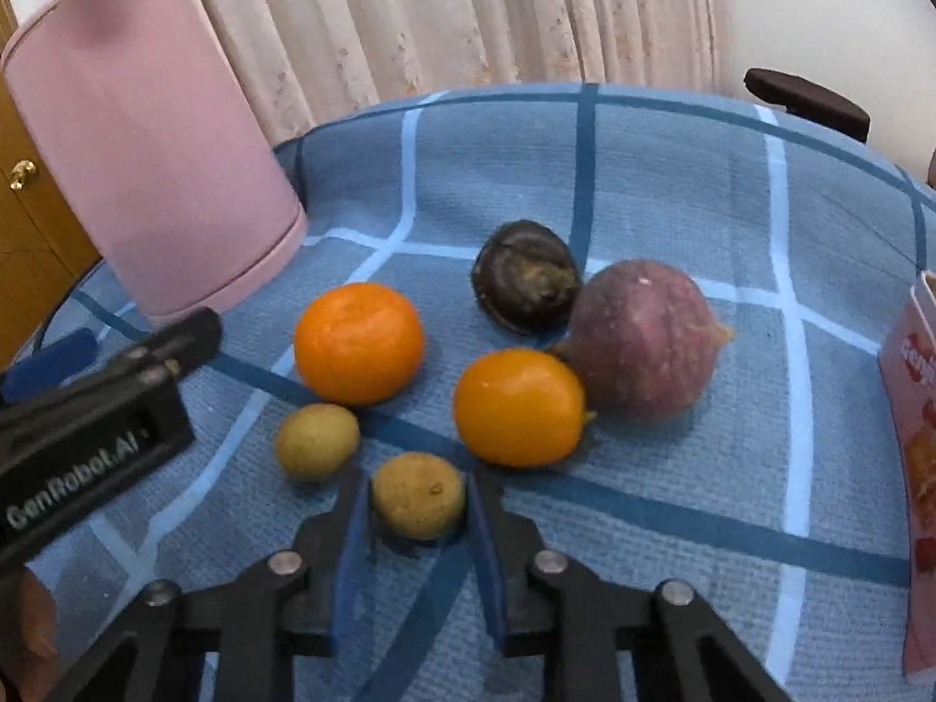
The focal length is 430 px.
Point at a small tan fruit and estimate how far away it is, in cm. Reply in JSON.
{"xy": [316, 439], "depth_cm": 13.1}
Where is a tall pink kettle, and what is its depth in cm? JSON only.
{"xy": [149, 137], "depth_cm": 16.2}
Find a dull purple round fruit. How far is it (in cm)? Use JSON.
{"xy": [643, 338], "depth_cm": 9.8}
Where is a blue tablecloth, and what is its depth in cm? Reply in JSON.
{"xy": [670, 192], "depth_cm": 16.4}
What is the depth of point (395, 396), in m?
0.158
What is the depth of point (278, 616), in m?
0.064
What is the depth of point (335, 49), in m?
0.672
